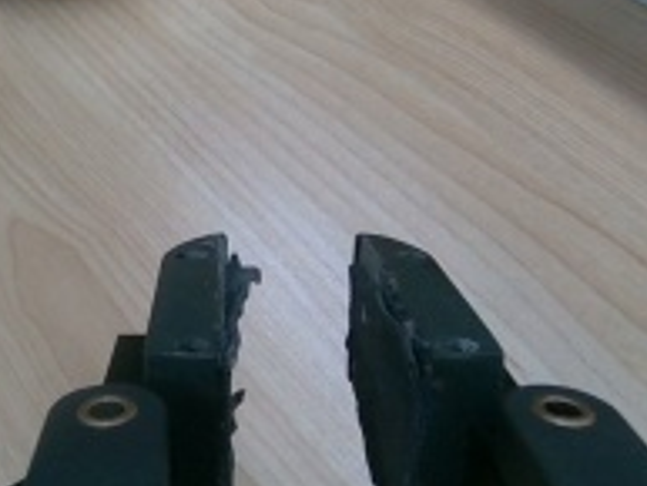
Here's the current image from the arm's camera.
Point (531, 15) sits 10.0 inches from the camera.
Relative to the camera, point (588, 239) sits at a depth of 8.2 inches.
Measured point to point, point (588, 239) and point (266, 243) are 3.5 inches apart.
